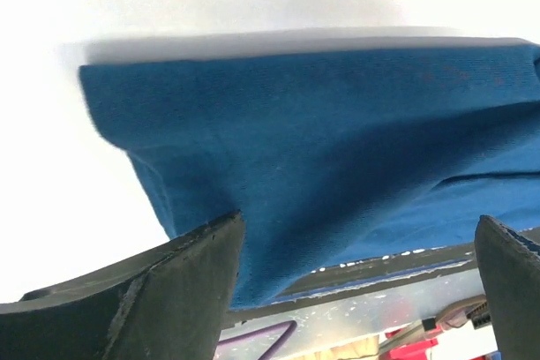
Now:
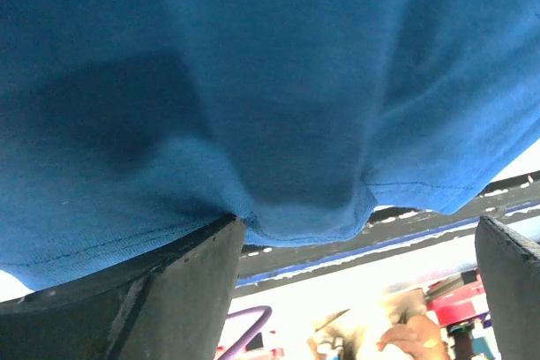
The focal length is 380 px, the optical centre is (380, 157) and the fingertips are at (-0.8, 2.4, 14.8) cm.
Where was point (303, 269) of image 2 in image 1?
[331, 291]
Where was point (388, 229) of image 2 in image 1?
[400, 262]
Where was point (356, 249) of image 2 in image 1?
[371, 277]
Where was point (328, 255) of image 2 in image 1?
[351, 281]
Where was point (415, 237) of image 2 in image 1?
[414, 271]
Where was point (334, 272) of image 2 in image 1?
[352, 296]
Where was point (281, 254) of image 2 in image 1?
[324, 275]
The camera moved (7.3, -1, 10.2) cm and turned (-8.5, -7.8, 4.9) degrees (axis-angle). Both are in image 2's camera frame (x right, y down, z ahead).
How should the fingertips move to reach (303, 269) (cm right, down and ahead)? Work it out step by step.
Same point in image 1: (331, 291)
Lens distortion: small
Corrected for the turn = (331, 291) rotated by (8.5, 7.8, -4.9) degrees = (393, 231)
Disparity in x = 393 - 303 = 90 px
Pixels from centre = 393 - 380 = 13 px
Depth = (focal length × move right - pixels from centre × move ahead) / disparity = (380 × 7.3 - 13 × 10.2) / 90 = (2774 - 132.6) / 90 = 2641.4 / 90 = 29.3 cm
Right of the camera = (x - centre x) × depth / focal length = (303 - 380) × 29.3 / 380 = -5.9 cm
Down from the camera = (y - centre y) × depth / focal length = (269 - 157) × 29.3 / 380 = 8.6 cm
From the fingertips = (right, down, depth) - fingertips = (-5.9, 8.6, 29.3) - (-0.8, 2.4, 14.8) = (-5.1, 6.2, 14.5) cm
If I closed now, would that point be between the fingertips? no
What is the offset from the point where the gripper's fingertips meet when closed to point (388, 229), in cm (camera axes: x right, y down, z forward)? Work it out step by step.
Same point in image 1: (400, 262)
Lens distortion: small
Corrected for the turn = (400, 262) rotated by (8.5, 7.8, -4.9) degrees = (458, 200)
Disparity in x = 458 - 388 = 70 px
Pixels from centre = 458 - 380 = 78 px
Depth = (focal length × move right - pixels from centre × move ahead) / disparity = (380 × 7.3 - 78 × 10.2) / 70 = (2774 - 795.6) / 70 = 1978.4 / 70 = 28.3 cm
Right of the camera = (x - centre x) × depth / focal length = (388 - 380) × 28.3 / 380 = 0.6 cm
Down from the camera = (y - centre y) × depth / focal length = (229 - 157) × 28.3 / 380 = 5.4 cm
From the fingertips = (right, down, depth) - fingertips = (0.6, 5.4, 28.3) - (-0.8, 2.4, 14.8) = (1.4, 3.0, 13.5) cm
If I closed now, would that point be between the fingertips? no
